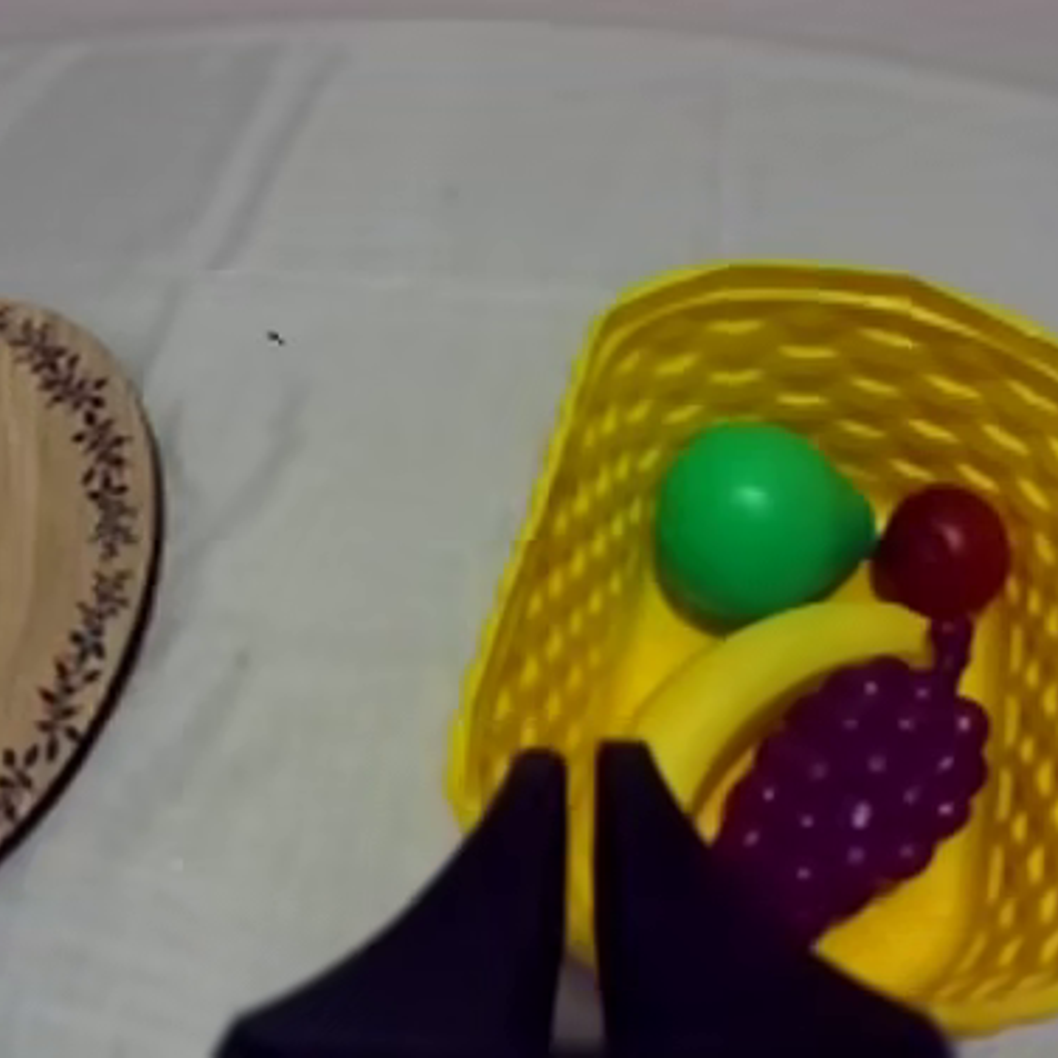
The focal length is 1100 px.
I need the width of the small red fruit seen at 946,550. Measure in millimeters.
44 mm
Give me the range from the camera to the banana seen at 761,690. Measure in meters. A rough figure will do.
0.33 m
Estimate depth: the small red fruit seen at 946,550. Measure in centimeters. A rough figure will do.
35 cm
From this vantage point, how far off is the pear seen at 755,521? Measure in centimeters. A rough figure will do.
34 cm
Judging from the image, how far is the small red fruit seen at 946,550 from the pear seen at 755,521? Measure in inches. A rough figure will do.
3 in
